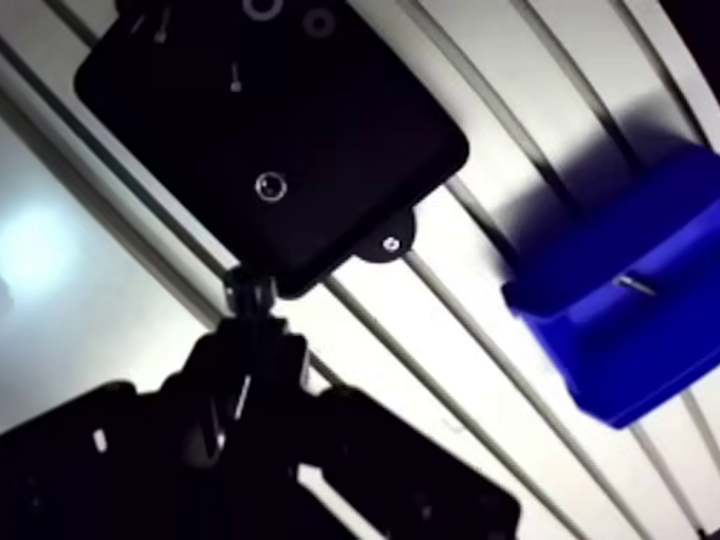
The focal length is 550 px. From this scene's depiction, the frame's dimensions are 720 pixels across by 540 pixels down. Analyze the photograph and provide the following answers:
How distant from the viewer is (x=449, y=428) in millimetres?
400

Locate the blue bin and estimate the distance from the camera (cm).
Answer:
[660, 372], 30.5 cm

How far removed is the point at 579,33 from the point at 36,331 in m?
0.430

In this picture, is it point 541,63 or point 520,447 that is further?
point 520,447

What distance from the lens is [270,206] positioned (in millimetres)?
324

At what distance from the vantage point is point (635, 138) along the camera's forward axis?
0.995ft

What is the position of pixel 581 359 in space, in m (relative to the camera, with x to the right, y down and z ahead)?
(0.150, 0.060, 0.349)

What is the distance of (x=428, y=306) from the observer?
0.358 meters

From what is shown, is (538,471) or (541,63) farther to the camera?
(538,471)

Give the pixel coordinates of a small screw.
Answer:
(637,283)

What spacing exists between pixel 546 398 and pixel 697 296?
0.135 meters

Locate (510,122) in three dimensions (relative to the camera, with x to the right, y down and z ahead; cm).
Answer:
(9.0, -8.8, 31.1)

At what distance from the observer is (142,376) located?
0.383m

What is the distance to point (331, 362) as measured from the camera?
0.378 m

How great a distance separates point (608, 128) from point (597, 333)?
5.52 inches

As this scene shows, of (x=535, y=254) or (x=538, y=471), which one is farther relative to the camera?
(x=538, y=471)

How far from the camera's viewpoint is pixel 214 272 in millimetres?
358

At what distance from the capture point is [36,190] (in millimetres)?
324
